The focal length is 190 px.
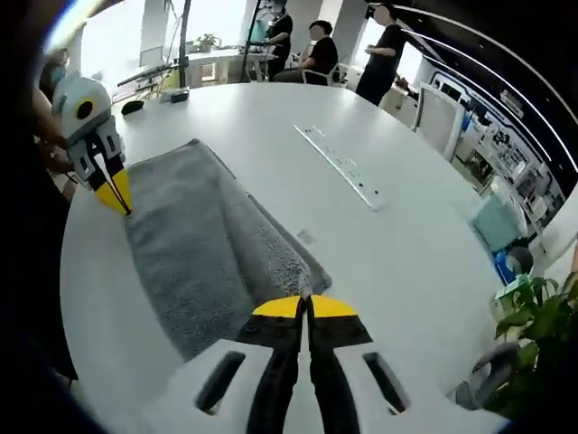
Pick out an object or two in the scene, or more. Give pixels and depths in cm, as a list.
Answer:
- white tabletop (272,109): 49.6 cm
- grey towel (193,258): 18.3 cm

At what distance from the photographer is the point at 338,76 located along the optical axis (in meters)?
2.349

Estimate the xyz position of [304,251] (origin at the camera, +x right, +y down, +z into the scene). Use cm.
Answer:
(0.7, 5.0, 22.9)

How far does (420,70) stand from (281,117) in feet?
20.686

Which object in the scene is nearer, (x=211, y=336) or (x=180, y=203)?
(x=211, y=336)

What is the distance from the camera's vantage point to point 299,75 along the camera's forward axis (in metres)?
1.729

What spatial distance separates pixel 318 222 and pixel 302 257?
0.062 meters

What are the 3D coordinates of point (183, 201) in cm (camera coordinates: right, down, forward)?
(-15.7, -1.2, 22.6)

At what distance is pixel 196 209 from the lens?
224 mm

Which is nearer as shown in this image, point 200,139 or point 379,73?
point 200,139

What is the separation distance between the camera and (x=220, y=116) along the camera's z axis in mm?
426

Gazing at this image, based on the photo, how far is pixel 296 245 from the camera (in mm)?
233

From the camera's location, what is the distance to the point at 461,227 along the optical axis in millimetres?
346

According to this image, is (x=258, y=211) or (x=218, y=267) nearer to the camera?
(x=218, y=267)

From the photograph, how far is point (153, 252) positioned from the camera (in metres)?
0.171

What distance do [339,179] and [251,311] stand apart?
26.4 centimetres

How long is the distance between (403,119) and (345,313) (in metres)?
2.818

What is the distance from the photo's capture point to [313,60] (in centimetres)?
163.9
